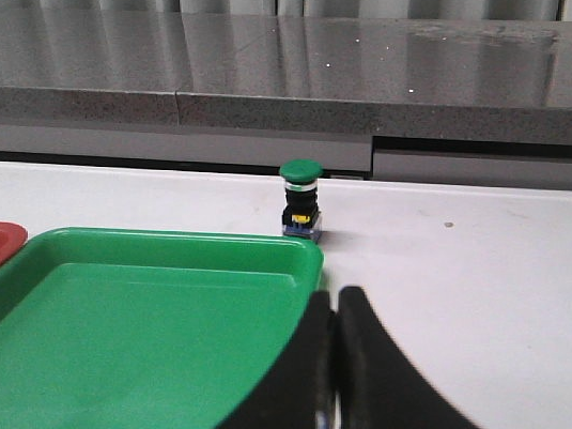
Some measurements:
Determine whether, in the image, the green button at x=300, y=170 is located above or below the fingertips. above
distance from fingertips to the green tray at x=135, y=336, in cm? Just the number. 30.6
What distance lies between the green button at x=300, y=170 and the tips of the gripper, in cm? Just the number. 34.2
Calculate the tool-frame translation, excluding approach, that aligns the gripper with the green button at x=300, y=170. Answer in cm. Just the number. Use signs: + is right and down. [-3.0, 7.6]
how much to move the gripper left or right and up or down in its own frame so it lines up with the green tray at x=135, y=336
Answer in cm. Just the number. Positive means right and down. [-14.3, 16.1]
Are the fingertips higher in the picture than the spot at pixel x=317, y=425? yes
